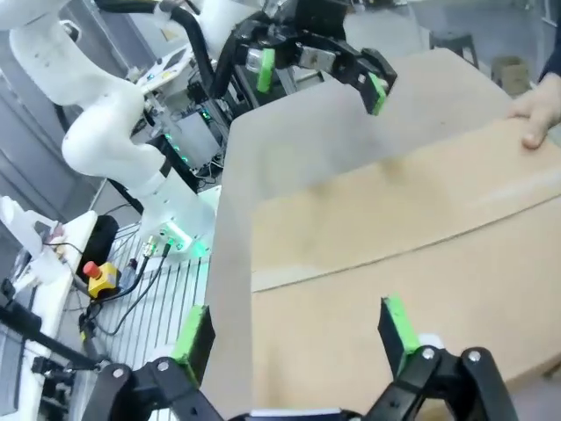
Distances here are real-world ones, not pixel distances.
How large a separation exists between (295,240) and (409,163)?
0.463 feet

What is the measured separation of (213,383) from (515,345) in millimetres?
320

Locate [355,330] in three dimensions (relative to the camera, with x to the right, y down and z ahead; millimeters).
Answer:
(55, 88, 219)

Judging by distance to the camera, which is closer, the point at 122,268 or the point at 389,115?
the point at 389,115

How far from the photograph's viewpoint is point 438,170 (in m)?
0.285

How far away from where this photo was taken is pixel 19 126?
2.247 meters

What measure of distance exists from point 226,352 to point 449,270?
274 mm

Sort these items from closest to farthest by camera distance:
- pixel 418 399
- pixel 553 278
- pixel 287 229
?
pixel 418 399 → pixel 553 278 → pixel 287 229

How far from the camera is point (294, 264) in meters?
0.280

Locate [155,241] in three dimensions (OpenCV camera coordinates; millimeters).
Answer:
(-294, 71, 707)

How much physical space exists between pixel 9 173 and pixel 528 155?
326.7 centimetres

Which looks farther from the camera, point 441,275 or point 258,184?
point 258,184

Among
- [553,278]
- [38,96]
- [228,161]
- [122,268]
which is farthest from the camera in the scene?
[38,96]

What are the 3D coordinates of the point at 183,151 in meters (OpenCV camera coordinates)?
(-0.691, -0.421, 2.178)

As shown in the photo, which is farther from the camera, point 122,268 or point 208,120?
point 208,120

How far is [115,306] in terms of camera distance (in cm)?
70.2

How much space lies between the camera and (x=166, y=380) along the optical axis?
8.8 centimetres

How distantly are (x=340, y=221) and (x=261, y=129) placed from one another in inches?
18.01

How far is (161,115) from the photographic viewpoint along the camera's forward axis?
196.8 centimetres

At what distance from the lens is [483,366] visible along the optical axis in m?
0.079

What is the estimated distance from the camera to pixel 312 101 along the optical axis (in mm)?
697

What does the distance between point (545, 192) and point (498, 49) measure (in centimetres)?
274.5

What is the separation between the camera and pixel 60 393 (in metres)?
0.519
